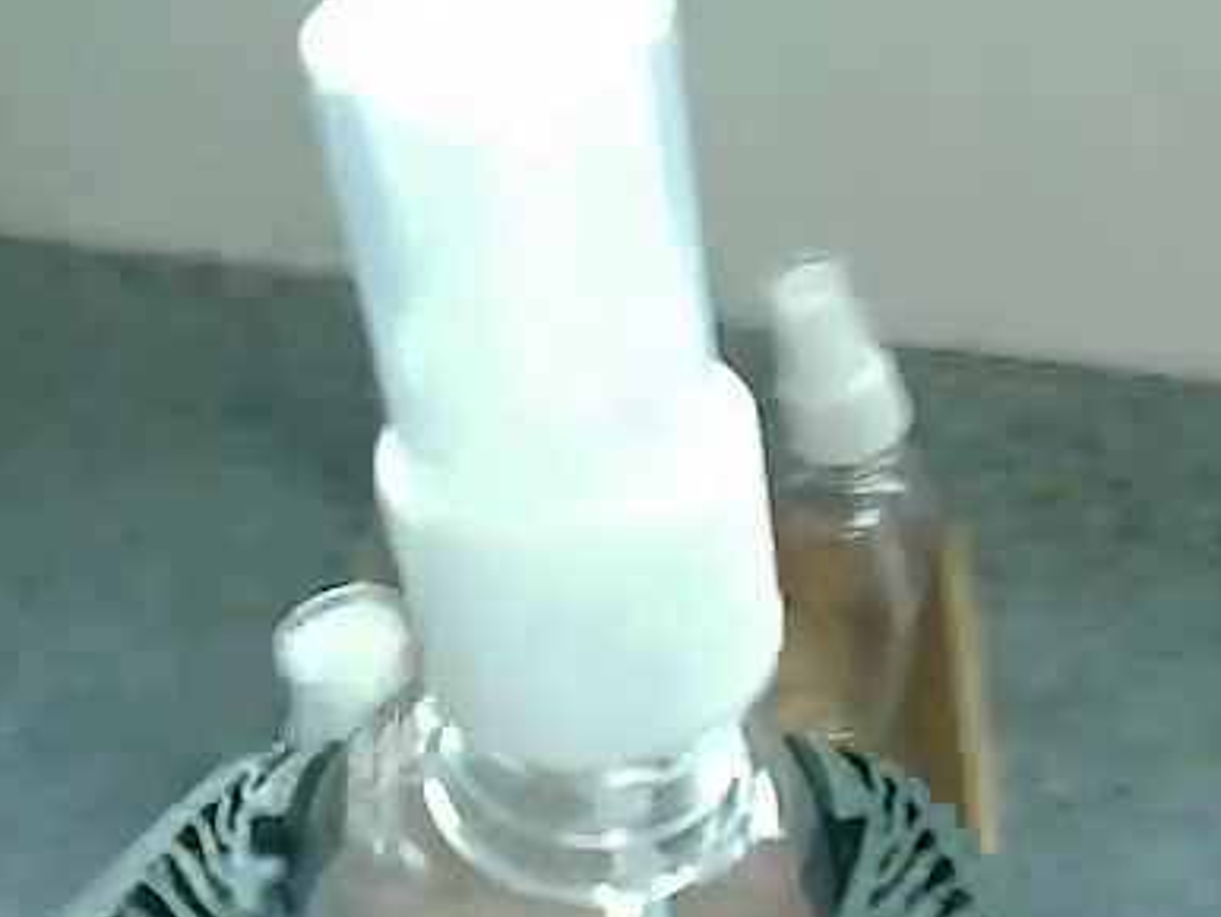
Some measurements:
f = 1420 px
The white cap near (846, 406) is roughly 2.1 centimeters across.
